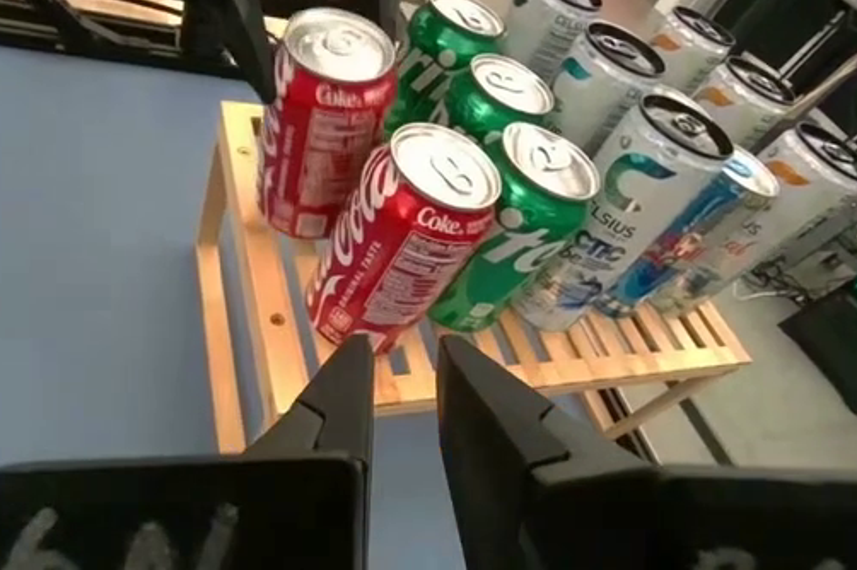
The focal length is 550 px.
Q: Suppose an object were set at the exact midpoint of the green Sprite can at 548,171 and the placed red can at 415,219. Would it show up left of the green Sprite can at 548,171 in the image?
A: yes
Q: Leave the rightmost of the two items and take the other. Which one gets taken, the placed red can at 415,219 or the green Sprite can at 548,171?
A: the placed red can
